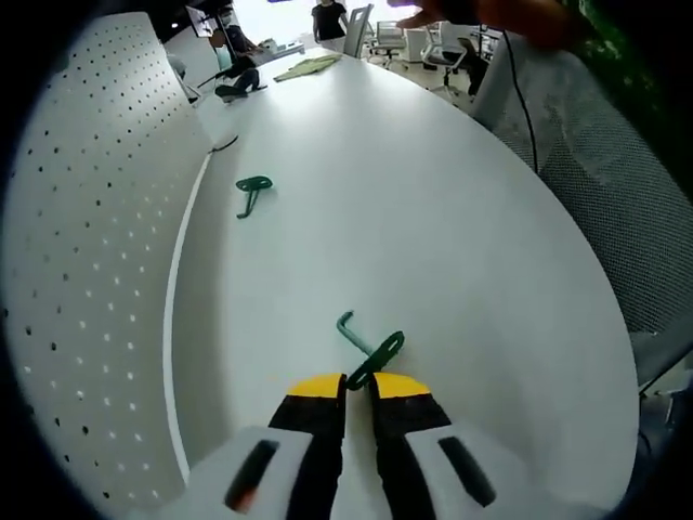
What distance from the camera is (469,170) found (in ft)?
0.657

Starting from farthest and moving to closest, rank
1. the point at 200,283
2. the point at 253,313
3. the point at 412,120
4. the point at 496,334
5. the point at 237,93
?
1. the point at 237,93
2. the point at 412,120
3. the point at 200,283
4. the point at 253,313
5. the point at 496,334

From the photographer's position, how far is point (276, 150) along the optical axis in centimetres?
27.7

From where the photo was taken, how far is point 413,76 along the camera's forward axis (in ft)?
7.745

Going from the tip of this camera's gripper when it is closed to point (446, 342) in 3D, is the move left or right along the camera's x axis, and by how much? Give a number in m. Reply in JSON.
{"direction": "right", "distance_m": 0.061}

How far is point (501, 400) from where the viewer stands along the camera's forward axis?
10.5cm

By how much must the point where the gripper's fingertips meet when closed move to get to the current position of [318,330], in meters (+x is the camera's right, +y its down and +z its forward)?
(-0.021, -0.006, 0.025)

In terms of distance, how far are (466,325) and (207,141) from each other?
19.22 inches

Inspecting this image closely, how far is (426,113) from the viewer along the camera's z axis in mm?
272

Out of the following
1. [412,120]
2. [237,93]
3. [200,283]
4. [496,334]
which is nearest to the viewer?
[496,334]

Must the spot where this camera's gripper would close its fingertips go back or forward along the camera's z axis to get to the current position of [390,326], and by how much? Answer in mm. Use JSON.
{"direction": "forward", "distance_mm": 19}

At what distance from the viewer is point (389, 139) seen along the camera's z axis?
0.244 m

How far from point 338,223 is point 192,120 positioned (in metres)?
0.361

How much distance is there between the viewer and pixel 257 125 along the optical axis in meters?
0.351

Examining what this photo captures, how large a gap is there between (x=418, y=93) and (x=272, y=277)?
0.395 metres

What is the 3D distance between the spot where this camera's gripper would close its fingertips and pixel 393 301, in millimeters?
48

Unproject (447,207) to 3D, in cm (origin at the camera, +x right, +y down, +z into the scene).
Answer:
(8.1, -5.0, 18.1)

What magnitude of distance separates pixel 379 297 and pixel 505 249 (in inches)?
4.28

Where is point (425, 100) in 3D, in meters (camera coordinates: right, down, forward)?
(0.120, -0.280, 0.299)

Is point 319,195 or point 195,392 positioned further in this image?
point 319,195

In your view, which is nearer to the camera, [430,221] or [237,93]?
[430,221]

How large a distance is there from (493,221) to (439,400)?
147 mm

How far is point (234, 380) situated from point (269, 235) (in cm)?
12.9

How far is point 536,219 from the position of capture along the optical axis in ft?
0.528

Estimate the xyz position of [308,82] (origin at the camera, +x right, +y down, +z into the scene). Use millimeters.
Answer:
(-123, -488, 459)

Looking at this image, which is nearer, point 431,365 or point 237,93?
point 431,365

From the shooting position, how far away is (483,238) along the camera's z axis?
16.2cm
